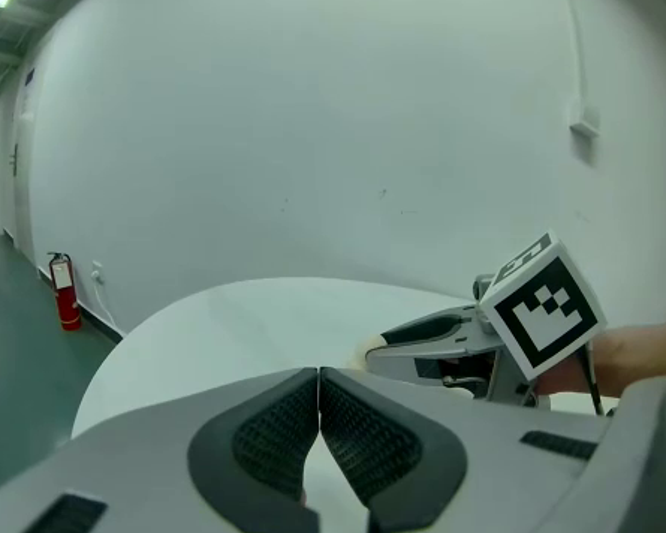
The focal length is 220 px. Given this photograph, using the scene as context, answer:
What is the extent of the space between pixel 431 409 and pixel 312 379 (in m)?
0.054

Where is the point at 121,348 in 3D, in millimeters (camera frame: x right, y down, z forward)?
(-243, 98, 195)

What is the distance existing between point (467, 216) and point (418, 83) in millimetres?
358

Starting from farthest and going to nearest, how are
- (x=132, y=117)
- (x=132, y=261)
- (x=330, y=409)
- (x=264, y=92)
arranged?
(x=132, y=261), (x=132, y=117), (x=264, y=92), (x=330, y=409)

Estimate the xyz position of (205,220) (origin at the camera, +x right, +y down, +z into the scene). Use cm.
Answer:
(-40.4, -14.4, 64.9)

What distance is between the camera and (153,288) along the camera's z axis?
30.59 inches

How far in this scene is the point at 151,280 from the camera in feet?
2.520

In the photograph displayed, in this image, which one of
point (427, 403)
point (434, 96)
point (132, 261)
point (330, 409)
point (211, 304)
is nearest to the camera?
point (427, 403)

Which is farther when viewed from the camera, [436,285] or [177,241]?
[177,241]

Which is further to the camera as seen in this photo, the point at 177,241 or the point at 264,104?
the point at 177,241

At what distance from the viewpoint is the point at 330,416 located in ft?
0.307

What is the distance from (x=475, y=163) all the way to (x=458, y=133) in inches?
3.32

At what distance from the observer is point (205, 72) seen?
511 mm

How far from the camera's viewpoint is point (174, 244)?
2.289 feet

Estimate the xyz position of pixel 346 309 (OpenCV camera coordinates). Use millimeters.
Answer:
(25, 79, 416)

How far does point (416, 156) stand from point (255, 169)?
430mm

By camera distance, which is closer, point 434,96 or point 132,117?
point 434,96

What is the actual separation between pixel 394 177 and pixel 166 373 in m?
0.575

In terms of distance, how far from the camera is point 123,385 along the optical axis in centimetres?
15.7

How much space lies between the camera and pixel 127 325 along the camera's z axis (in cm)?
89.1

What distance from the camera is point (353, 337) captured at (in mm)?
338

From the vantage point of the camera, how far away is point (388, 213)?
1.822 ft

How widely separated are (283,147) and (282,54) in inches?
10.99
